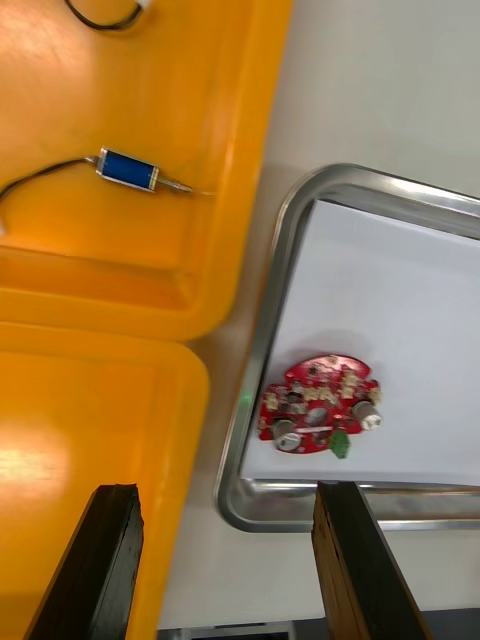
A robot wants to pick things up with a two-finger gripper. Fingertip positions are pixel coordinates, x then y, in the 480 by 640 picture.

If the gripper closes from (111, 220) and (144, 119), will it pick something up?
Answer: Yes

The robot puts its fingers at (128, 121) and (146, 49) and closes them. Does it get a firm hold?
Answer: No

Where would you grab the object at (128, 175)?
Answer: [[119, 203], [137, 138]]

